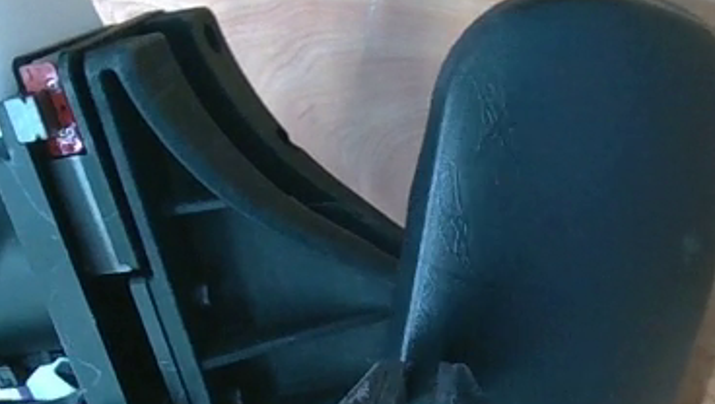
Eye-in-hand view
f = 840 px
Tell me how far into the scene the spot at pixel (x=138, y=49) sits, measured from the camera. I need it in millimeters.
roughly 190 millimeters

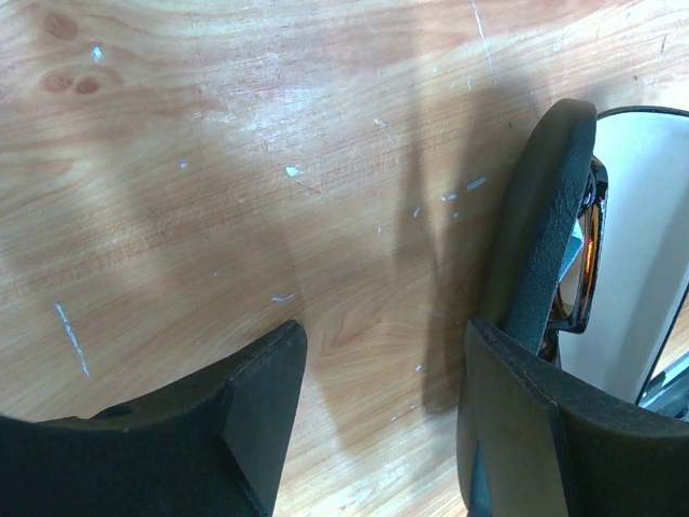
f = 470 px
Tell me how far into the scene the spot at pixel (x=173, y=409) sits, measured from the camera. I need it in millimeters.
roughly 74 millimeters

